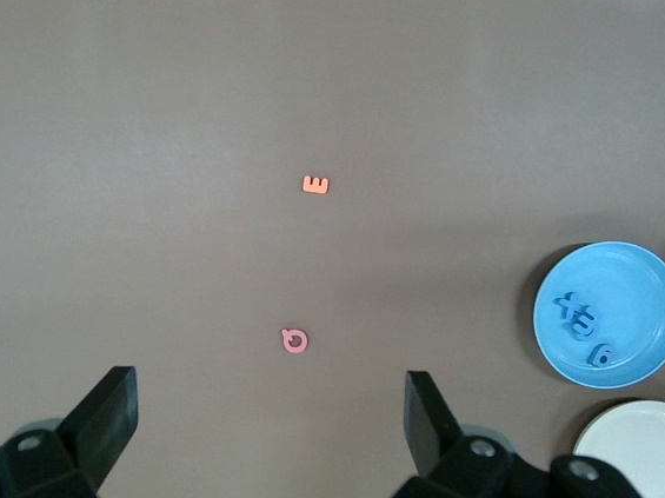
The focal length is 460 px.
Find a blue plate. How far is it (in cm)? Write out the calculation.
Pixel: (604, 304)
Edges: (603, 243), (603, 387)
Span in pixels = 387 − 243 = 144 px
True span ≈ 19.5 cm
Depth = focal length × true span ÷ span in pixels = 460 × 19.5 ÷ 144 = 62.3 cm
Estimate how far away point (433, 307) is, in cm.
62.5
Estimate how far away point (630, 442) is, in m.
0.625
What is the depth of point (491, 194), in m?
0.614
